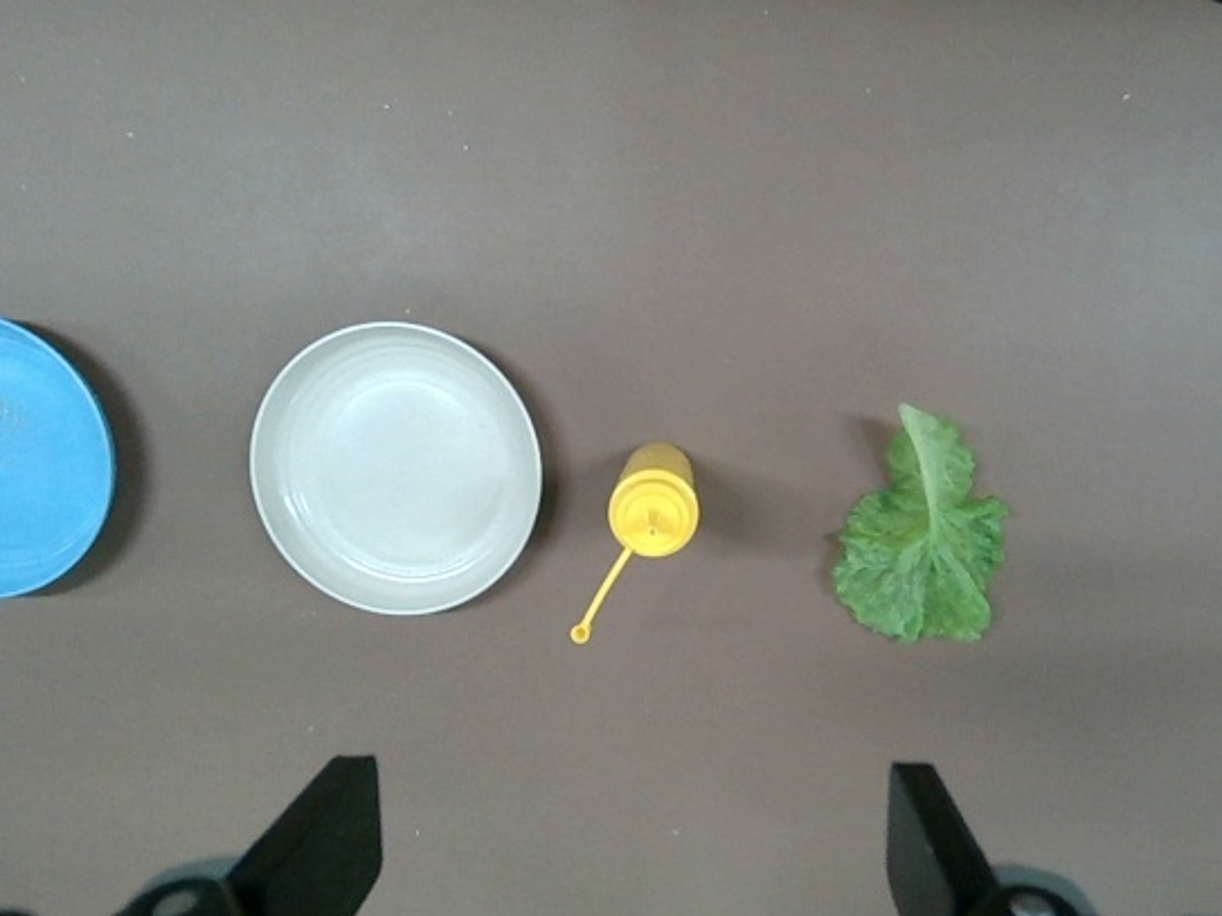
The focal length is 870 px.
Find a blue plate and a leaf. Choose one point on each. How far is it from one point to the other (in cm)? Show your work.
Blue plate: at (41, 428), depth ≈ 59.9 cm
Leaf: at (914, 568), depth ≈ 58.6 cm
Gap in the image plane ≈ 60.9 cm
Depth gap = 59.9 - 58.6 = 1.3 cm
Total distance = √(gap in the image plane² + depth gap²) = √(60.9² + 1.3²) = 60.9 cm
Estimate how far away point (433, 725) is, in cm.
63.3
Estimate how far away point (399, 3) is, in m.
0.565
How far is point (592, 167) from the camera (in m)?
0.576
